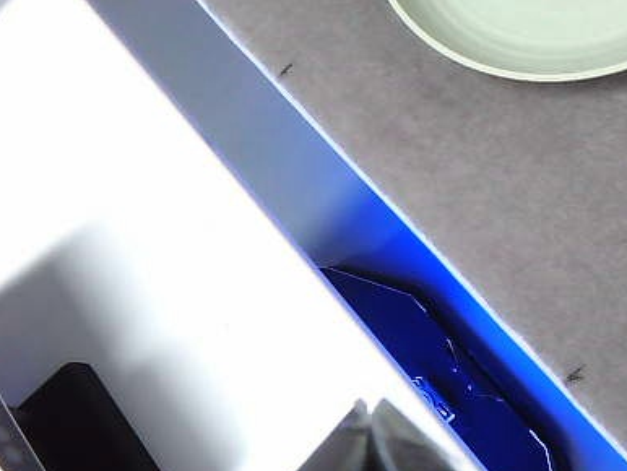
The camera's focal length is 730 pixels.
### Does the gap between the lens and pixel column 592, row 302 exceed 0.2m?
Yep

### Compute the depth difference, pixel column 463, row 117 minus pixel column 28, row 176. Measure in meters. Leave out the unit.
-0.079

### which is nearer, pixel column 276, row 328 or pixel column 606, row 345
pixel column 606, row 345

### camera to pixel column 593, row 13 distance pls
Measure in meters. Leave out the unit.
0.347

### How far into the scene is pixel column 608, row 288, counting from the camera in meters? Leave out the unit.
0.320

